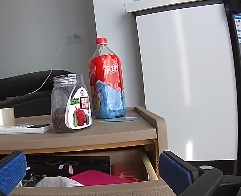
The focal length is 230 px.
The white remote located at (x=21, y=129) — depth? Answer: 44.6 cm
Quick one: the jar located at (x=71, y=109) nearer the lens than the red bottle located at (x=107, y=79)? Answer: Yes
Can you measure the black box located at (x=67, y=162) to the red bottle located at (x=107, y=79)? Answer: 24.2 cm
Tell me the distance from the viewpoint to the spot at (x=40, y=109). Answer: 132.6 cm
